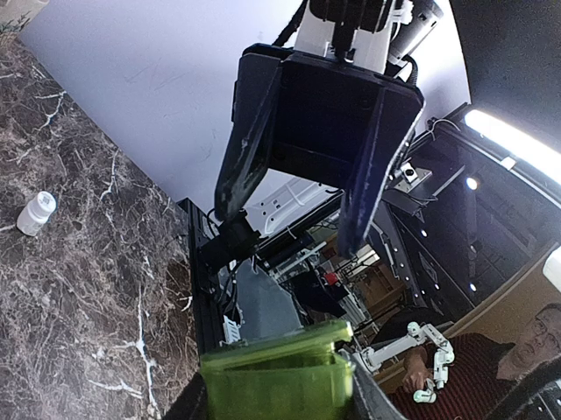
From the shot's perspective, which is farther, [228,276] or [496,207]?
[496,207]

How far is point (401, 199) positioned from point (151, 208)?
675 millimetres

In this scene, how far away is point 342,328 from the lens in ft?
0.242

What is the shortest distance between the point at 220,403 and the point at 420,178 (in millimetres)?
950

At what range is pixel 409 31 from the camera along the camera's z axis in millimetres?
170

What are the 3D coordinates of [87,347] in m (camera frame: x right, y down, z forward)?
(-0.193, 0.142, 0.249)

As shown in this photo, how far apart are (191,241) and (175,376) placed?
0.343 meters

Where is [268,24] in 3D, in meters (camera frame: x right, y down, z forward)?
(-0.010, -0.418, 0.584)

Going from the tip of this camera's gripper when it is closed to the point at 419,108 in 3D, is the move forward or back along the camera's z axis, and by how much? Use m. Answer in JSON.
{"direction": "forward", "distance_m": 0.028}

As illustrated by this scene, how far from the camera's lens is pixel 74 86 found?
1.752 feet

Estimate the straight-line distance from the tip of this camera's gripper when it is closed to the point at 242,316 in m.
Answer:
0.568

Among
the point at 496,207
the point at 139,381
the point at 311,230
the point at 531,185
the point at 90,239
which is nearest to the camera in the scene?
the point at 139,381

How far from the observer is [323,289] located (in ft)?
11.276

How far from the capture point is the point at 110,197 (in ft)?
1.499

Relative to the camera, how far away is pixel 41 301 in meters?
0.231

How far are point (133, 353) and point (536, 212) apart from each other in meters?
3.757

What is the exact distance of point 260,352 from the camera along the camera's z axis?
0.068 m

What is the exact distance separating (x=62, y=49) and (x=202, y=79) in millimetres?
340

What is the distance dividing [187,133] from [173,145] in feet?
0.147

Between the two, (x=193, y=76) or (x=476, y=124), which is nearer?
(x=193, y=76)

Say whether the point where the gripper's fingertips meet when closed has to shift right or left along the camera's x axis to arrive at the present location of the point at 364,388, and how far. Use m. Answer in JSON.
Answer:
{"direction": "right", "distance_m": 0.022}

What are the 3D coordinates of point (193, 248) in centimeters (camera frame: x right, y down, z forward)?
(-17.0, 7.9, 62.4)

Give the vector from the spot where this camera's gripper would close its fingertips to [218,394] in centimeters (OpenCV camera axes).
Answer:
(-1.6, -0.9, -2.9)

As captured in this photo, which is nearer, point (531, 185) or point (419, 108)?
point (419, 108)

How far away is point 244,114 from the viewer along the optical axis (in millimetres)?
119

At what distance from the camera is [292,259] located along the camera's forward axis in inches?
38.92

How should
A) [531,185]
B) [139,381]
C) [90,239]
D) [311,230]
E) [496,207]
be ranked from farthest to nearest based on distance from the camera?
[496,207] > [311,230] > [531,185] > [90,239] > [139,381]
